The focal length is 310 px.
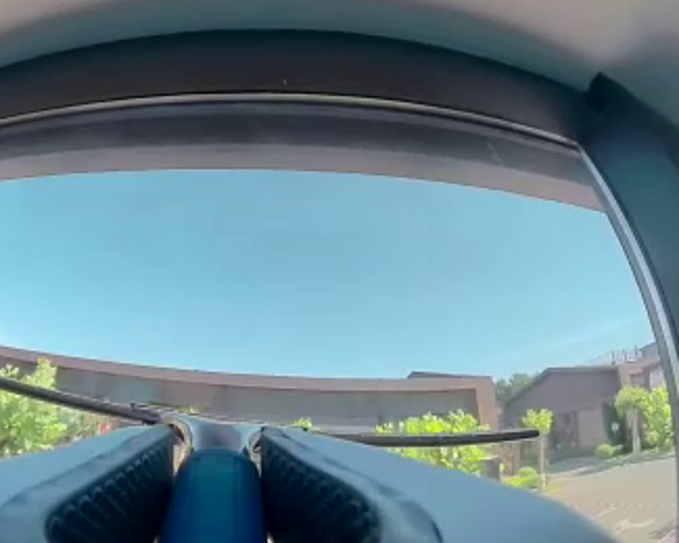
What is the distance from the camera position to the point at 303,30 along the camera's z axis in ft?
1.234

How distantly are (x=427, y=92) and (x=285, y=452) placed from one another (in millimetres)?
497

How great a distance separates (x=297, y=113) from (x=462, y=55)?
0.875ft

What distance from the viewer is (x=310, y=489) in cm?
7.5

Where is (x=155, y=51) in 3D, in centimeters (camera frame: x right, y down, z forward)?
(-23.0, -31.7, 33.2)

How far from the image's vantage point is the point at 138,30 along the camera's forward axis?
0.308m

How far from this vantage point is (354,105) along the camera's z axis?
437mm

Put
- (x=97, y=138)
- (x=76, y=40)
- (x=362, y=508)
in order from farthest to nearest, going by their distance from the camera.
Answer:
(x=97, y=138) → (x=76, y=40) → (x=362, y=508)

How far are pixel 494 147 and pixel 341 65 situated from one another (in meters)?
0.293

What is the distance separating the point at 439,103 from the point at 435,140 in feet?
0.230

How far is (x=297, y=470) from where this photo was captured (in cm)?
7.9

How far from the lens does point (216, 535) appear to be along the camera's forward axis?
6.3cm

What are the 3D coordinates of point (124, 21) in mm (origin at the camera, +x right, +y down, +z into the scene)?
(-258, -351, 289)

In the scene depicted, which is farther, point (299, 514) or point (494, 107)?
point (494, 107)

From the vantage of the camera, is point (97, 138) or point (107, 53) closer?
point (107, 53)

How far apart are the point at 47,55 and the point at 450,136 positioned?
648 millimetres

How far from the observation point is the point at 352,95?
42.4 cm

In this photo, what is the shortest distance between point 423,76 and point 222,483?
1.704ft

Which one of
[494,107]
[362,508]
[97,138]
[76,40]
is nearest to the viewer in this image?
[362,508]

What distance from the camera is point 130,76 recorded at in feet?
1.090

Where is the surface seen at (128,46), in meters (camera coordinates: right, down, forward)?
(-0.269, -0.330, 0.318)

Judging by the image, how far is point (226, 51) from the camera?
0.360 meters

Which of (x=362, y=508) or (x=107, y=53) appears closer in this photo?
(x=362, y=508)
